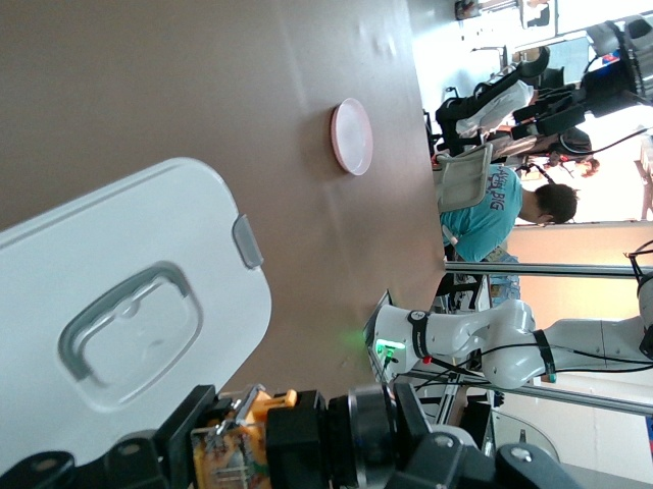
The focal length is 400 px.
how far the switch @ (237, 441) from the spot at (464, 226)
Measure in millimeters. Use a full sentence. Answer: The vector from the switch @ (237, 441) to the spot at (464, 226) has a length of 2137 mm.
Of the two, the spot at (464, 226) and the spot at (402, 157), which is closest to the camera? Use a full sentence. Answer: Measured from the camera, the closer of the spot at (464, 226) and the spot at (402, 157) is the spot at (402, 157).
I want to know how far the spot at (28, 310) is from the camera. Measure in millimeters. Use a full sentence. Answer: From the lens, the spot at (28, 310) is about 278 mm away.
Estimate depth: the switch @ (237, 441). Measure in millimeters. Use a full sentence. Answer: The camera depth at the switch @ (237, 441) is 126 mm.
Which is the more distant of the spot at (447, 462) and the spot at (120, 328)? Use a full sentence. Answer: Measured from the camera, the farther of the spot at (447, 462) and the spot at (120, 328) is the spot at (120, 328).
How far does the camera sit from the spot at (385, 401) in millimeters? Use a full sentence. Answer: In this image, the depth of the spot at (385, 401) is roughly 129 mm.
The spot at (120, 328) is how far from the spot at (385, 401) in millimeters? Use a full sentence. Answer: A straight line from the spot at (385, 401) to the spot at (120, 328) would be 288 mm long.
